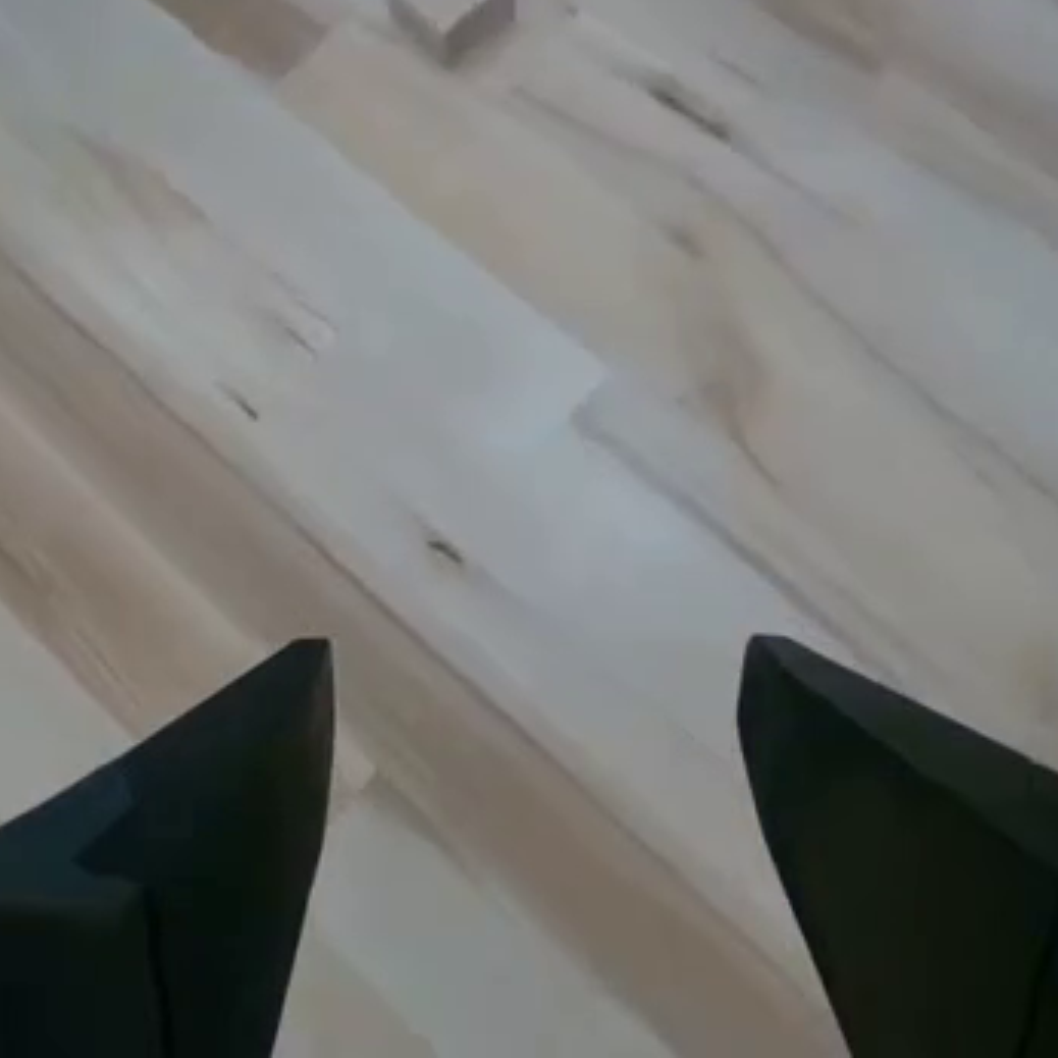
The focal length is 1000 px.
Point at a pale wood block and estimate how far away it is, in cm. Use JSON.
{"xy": [460, 22], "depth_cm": 32.0}
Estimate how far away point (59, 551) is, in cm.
30.5
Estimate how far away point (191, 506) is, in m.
0.30
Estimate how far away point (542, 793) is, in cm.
27.5
